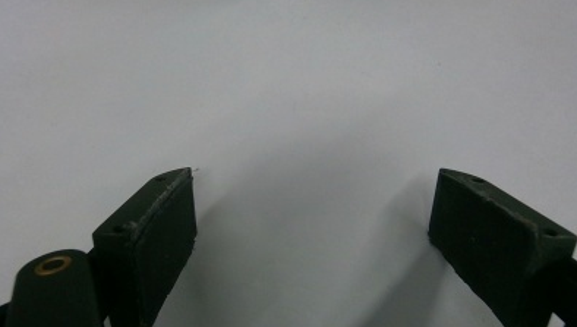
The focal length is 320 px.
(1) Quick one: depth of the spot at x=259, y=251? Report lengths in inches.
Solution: 4.2 inches.
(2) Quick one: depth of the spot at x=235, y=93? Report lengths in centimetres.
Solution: 13.8 centimetres.
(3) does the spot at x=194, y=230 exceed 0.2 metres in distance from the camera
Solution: Nope.
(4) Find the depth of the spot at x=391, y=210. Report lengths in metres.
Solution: 0.114 metres.
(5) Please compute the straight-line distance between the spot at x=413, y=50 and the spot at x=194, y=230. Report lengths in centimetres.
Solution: 12.6 centimetres.
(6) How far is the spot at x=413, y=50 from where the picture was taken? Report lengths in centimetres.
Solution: 15.0 centimetres.
